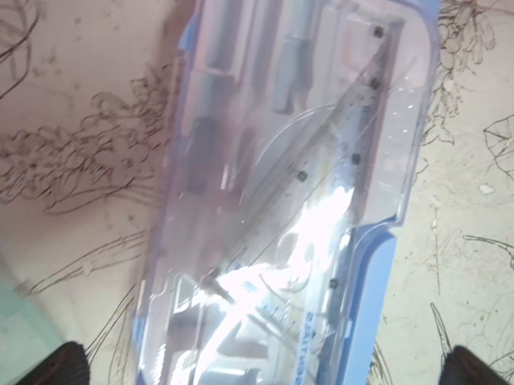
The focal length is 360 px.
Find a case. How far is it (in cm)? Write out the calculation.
Location: (309, 45)
Edge pixels: (168, 158), (405, 205)
Size in the image = √((405 - 168)² + (205 - 158)²) = 242 px
True size ≈ 10.5 cm
Depth = focal length · true size / size in the image = 360 · 10.5 / 242 = 15.6 cm
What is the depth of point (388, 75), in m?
0.15
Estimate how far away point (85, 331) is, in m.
0.16
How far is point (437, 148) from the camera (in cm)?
18.3
